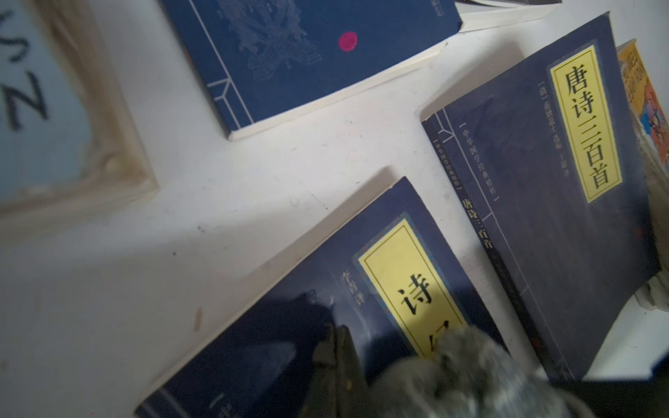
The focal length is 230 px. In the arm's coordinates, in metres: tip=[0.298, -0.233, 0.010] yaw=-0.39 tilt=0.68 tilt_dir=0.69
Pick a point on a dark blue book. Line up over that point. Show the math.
Dark blue book: pixel (535, 145)
Where the gripper would land: (323, 327)
Error right in the image ≈ 0.138 m
Error up in the image ≈ 0.093 m
Image right, in the arm's axes = (cos(yaw), sin(yaw)) = (cos(-0.39), sin(-0.39)) = (0.925, -0.380)
Image up, in the arm's axes = (-sin(yaw), cos(yaw)) = (0.380, 0.925)
Move = error right · image right + error up · image up = 0.138 · (0.925, -0.380) + 0.093 · (0.380, 0.925) = (0.163, 0.034) m
Goal = tip + move = (0.298, -0.233) + (0.163, 0.034) = (0.461, -0.199) m
Distance to move = √(0.163² + 0.034²) = 0.167 m
Lined up before moving (within 0.02 m)? 0.167 ≥ 0.02, so no
